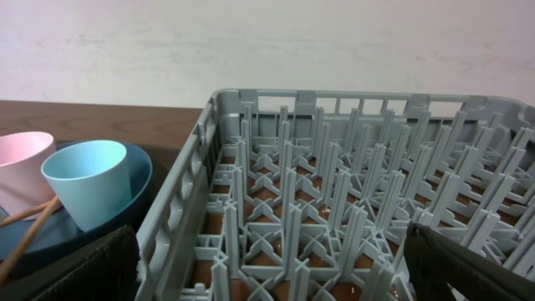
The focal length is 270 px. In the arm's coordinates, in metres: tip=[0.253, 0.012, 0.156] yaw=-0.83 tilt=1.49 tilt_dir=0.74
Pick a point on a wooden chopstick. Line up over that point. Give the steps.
Wooden chopstick: at (30, 234)
Going straight down, the gripper lands: below the image
Gap right in the image: about -0.205 m
Gap up in the image: about 0.102 m
Image right, in the arm's axes = (cos(yaw), sin(yaw)) = (cos(-0.83), sin(-0.83)) = (0.675, -0.738)
Image up, in the arm's axes = (-sin(yaw), cos(yaw)) = (0.738, 0.675)
Move = gap right * image right + gap up * image up = -0.205 * (0.675, -0.738) + 0.102 * (0.738, 0.675) = (-0.063, 0.220) m
Target = tip + move = (0.253, 0.012) + (-0.063, 0.220) = (0.190, 0.232) m
Distance to move = sqrt((-0.063)^2 + 0.220^2) = 0.229 m
Lined up already (within 0.02 m)? 0.229 >= 0.02, so no
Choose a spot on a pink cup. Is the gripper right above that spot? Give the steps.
Pink cup: at (27, 147)
Going straight down, the gripper lands: below the image
Gap right in the image: about -0.275 m
Gap up in the image: about 0.204 m
Image right, in the arm's axes = (cos(yaw), sin(yaw)) = (cos(-0.83), sin(-0.83)) = (0.675, -0.738)
Image up, in the arm's axes = (-sin(yaw), cos(yaw)) = (0.738, 0.675)
Move = gap right * image right + gap up * image up = -0.275 * (0.675, -0.738) + 0.204 * (0.738, 0.675) = (-0.035, 0.341) m
Target = tip + move = (0.253, 0.012) + (-0.035, 0.341) = (0.218, 0.353) m
Distance to move = sqrt((-0.035)^2 + 0.341^2) = 0.343 m
Lined up (within 0.02 m)? 0.343 >= 0.02, so no
